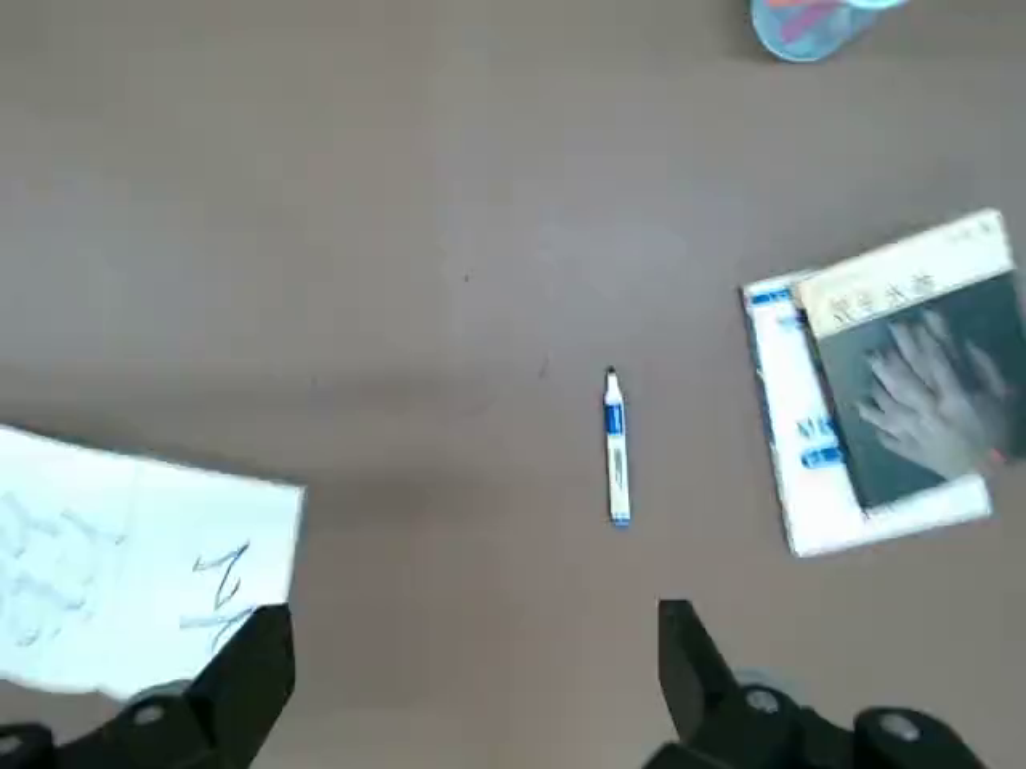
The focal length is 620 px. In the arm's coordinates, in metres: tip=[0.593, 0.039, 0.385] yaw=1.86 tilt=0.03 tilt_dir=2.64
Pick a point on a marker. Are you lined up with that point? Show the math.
Marker: at (614, 399)
Going straight down, the gripper lands at: (498, 409)
Offset right in the image ≈ 0.098 m
Offset up in the image ≈ 0.008 m
Image right, in the arm's axes = (cos(yaw), sin(yaw)) = (cos(1.86), sin(1.86)) = (-0.285, 0.958)
Image up, in the arm's axes = (-sin(yaw), cos(yaw)) = (-0.958, -0.285)
Move = offset right * image right + offset up * image up = 0.098 * (-0.285, 0.958) + 0.008 * (-0.958, -0.285) = (-0.036, 0.092) m
New position = tip + move = (0.593, 0.039) + (-0.036, 0.092) = (0.557, 0.131) m
Distance to move = sqrt((-0.036)^2 + 0.092^2) = 0.099 m
Lined up (within 0.02 m)? 0.099 >= 0.02, so no
